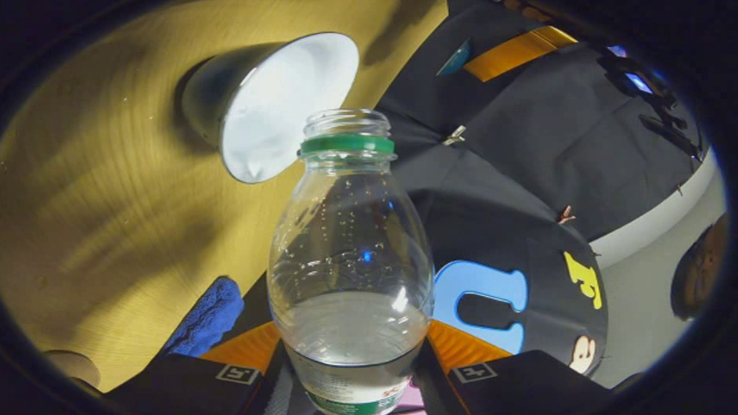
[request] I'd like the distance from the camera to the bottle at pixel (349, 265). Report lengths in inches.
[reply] 3.1
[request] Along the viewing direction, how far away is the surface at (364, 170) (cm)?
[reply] 8.8
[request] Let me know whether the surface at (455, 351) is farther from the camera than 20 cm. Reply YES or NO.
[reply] NO
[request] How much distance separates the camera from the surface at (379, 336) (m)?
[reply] 0.078
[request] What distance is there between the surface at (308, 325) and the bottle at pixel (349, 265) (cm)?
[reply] 3.1
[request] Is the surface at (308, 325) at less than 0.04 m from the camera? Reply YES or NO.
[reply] NO
